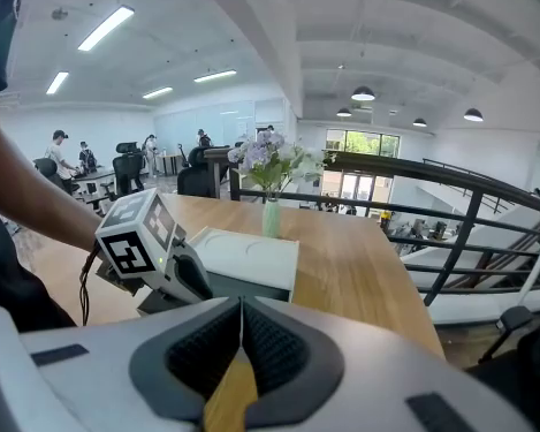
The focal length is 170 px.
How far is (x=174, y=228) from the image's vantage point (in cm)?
20.6

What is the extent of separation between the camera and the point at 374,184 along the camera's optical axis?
4269mm

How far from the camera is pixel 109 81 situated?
105.34 inches

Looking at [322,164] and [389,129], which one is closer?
[322,164]

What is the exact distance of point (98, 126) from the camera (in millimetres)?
2978

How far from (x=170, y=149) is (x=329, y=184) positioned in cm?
495.5

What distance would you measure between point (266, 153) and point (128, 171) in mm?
2408

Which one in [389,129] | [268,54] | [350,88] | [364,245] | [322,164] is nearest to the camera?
[322,164]

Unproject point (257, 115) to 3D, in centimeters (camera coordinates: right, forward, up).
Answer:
(-29.6, 455.4, 287.6)

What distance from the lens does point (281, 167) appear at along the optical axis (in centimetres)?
43.5

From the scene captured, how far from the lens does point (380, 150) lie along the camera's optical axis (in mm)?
5067

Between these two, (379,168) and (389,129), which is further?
(389,129)

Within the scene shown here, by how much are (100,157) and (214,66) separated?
391.5cm

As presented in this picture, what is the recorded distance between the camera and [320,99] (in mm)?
4922

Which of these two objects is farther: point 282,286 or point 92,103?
point 92,103

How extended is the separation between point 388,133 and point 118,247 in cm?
668.3

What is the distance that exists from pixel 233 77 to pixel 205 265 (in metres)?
5.256

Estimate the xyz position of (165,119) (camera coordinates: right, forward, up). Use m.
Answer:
(-3.322, 4.533, 3.182)

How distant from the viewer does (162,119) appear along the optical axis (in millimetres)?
4540

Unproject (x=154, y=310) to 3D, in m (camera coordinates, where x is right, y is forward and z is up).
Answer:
(-0.181, 0.224, -0.157)

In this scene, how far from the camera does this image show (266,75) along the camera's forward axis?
3.775 m

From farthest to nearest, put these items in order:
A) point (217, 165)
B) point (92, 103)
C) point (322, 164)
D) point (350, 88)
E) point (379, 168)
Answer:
point (350, 88) > point (92, 103) > point (217, 165) > point (379, 168) > point (322, 164)

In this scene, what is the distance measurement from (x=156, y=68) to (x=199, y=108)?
1707 mm
